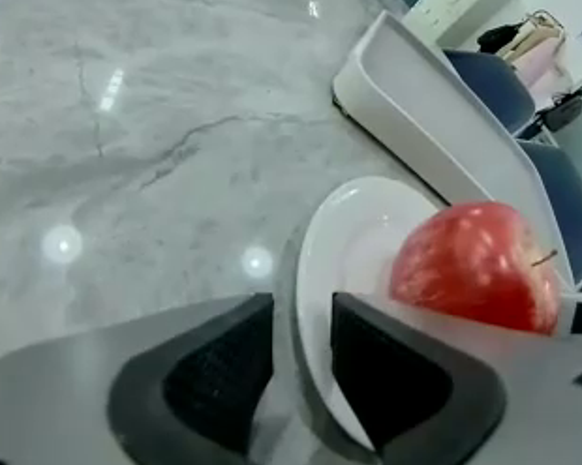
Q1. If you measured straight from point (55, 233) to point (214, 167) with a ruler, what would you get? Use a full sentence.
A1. Going straight from point (55, 233) to point (214, 167) covers 7.3 cm.

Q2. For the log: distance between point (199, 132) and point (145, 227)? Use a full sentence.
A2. The vector from point (199, 132) to point (145, 227) has a length of 5.5 cm.

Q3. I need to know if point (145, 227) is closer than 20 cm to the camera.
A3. yes

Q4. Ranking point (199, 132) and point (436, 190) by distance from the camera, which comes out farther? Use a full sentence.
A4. Ranking point (199, 132) and point (436, 190) by depth, the farther comes out as point (436, 190).

